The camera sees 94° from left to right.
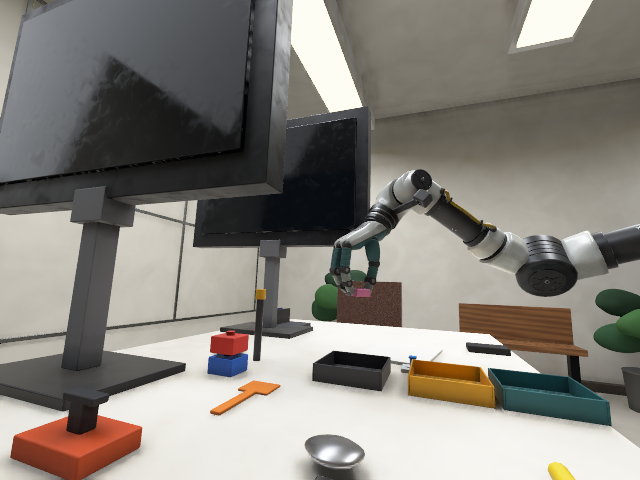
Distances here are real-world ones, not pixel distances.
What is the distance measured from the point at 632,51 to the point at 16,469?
454.8 cm

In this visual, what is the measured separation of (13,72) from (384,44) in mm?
2928

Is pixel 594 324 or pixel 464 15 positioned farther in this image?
pixel 594 324

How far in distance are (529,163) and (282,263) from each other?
10.654ft

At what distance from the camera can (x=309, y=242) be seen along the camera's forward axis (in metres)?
1.027

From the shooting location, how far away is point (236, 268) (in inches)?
142.38

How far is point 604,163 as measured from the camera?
10.340 feet

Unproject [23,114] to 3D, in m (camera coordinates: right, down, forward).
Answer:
(-0.620, -0.262, 0.628)

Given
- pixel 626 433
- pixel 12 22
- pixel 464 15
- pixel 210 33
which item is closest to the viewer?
pixel 210 33

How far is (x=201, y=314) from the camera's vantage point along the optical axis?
3.050m

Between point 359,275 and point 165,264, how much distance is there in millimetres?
1886

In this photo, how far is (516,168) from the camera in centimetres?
342.6

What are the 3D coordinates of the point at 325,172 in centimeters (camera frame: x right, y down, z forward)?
(1.9, -23.3, 103.6)

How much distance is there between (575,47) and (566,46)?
0.298ft

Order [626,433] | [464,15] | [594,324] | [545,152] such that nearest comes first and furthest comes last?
[626,433] → [464,15] → [594,324] → [545,152]

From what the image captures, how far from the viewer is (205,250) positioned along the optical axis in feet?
10.243

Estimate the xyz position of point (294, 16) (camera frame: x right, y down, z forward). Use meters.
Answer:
(-0.185, -1.619, 2.177)

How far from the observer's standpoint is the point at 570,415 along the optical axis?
397 millimetres

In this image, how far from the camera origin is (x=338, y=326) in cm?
124.6

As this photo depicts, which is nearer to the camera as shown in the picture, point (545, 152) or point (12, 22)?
point (12, 22)

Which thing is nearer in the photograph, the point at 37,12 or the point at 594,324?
the point at 37,12

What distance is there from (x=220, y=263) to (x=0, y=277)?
1.825 m

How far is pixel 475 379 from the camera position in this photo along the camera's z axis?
1.769 feet
